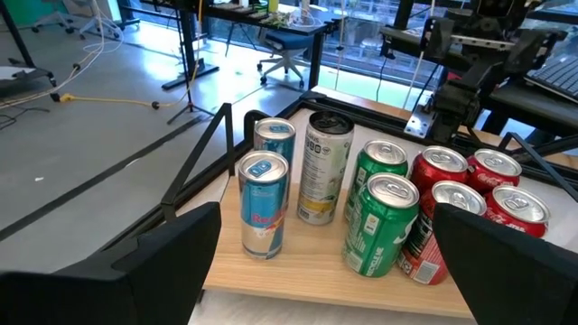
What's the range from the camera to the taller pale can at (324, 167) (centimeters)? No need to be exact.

About 35 centimeters.

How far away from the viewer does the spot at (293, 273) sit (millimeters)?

About 353 millimeters.

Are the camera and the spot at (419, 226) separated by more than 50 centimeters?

Nope.

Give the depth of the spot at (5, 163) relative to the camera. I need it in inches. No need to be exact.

About 72 inches.

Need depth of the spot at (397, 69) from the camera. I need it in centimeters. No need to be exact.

About 308 centimeters.

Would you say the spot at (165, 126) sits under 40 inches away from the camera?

Nope.

